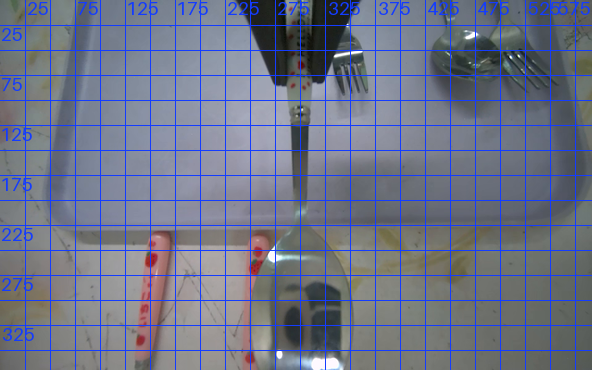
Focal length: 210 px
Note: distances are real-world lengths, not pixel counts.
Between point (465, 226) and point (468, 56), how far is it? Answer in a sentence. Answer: The distance of point (468, 56) from point (465, 226) is about 10.1 centimeters.
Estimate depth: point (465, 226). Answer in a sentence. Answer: From the viewpoint of this photo, point (465, 226) is 13.6 centimeters away.
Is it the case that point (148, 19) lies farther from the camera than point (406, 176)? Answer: yes
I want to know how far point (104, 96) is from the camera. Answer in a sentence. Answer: Point (104, 96) sits 19.1 centimeters from the camera.
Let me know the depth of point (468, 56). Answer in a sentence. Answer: Point (468, 56) appears at a camera distance of 13.0 centimeters.
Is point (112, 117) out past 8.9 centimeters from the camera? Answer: yes
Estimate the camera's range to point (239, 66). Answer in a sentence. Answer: The range from the camera to point (239, 66) is 17.6 centimeters.
